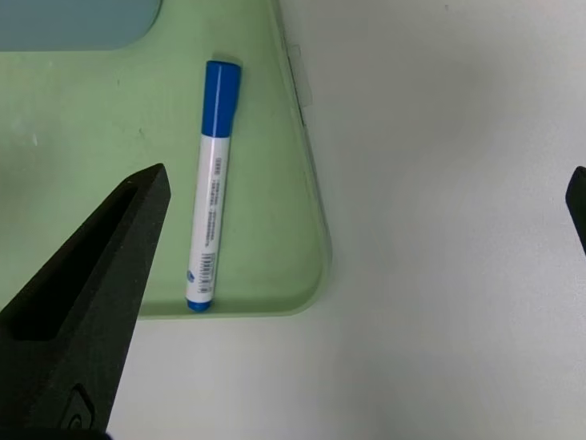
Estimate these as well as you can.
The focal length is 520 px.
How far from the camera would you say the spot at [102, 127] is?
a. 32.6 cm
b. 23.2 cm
a. 32.6 cm

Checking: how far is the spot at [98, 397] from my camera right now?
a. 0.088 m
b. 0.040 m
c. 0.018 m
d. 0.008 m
a. 0.088 m

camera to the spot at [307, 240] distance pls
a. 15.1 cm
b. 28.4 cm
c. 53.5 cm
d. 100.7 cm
b. 28.4 cm

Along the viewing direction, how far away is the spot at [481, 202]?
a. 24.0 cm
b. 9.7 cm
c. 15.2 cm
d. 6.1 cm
a. 24.0 cm

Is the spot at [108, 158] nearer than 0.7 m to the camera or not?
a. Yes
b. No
a. Yes

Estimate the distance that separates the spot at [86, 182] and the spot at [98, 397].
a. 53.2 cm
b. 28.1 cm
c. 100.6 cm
b. 28.1 cm

